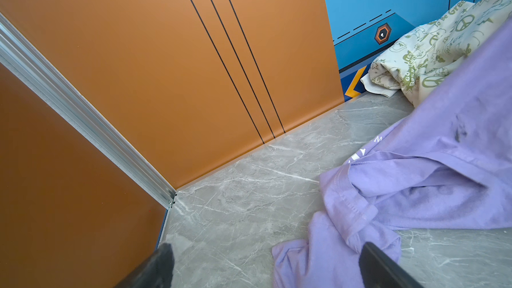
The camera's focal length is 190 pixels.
Lining my fingers up with the cloth @ (x=455, y=169) takes a sideways move of 244 millimeters right.
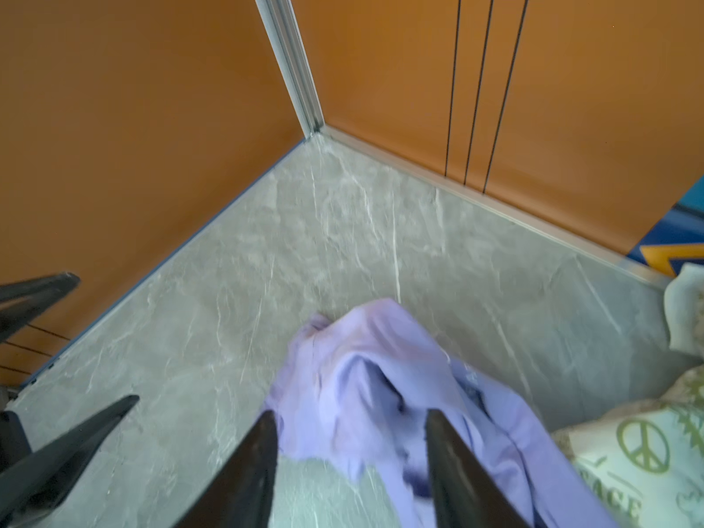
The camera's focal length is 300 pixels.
Lining my fingers up with the cloth @ (x=679, y=459) takes a sideways move of 225 millimeters right.
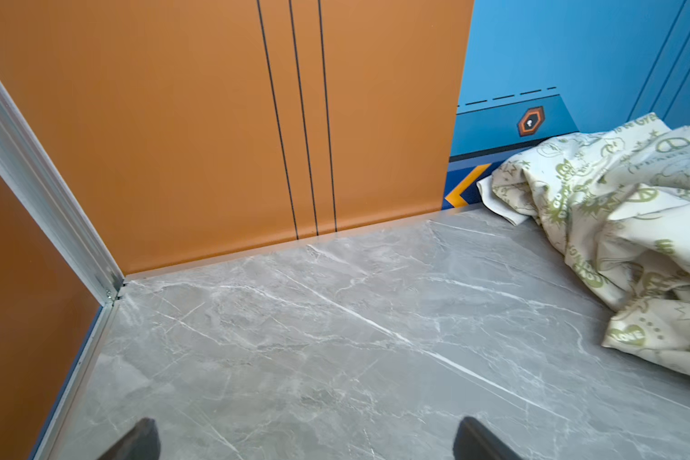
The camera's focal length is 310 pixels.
Lining my fingers up with the cloth @ (x=640, y=198) takes a sideways move of 339 millimeters right.
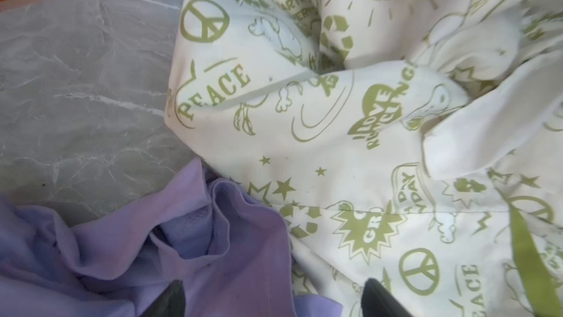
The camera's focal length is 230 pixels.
Lining my fingers up with the cloth @ (x=53, y=286) takes a sideways move of 148 millimeters left.
